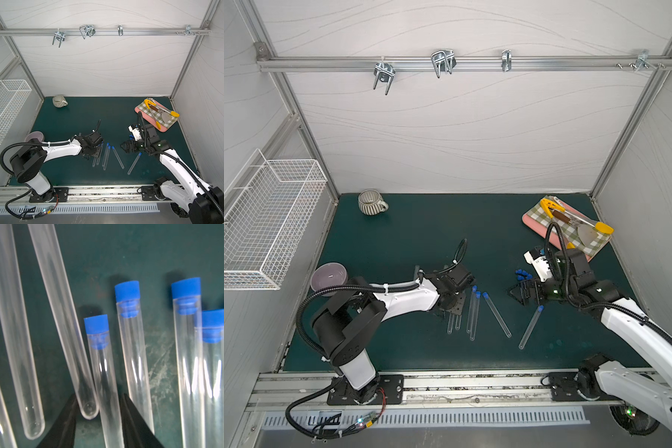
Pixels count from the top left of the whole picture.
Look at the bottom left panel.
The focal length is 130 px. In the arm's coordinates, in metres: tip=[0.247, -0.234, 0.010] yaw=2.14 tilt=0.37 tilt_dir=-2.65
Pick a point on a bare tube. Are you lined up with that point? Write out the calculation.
Bare tube: at (75, 359)
Going straight down, the gripper lands at: (99, 404)
Gap right in the image ≈ -0.016 m
Gap up in the image ≈ 0.034 m
Image right, in the arm's axes = (cos(yaw), sin(yaw)) = (cos(2.14), sin(2.14)) = (-0.539, 0.842)
Image up, in the arm's axes = (-sin(yaw), cos(yaw)) = (-0.842, -0.539)
Move = gap right * image right + gap up * image up = -0.016 * (-0.539, 0.842) + 0.034 * (-0.842, -0.539) = (-0.020, -0.032) m
Target = tip + move = (0.247, -0.234) + (-0.020, -0.032) = (0.227, -0.266) m
Distance to move = sqrt((-0.020)^2 + (-0.032)^2) = 0.038 m
Lined up (within 0.02 m)? 0.038 >= 0.02, so no
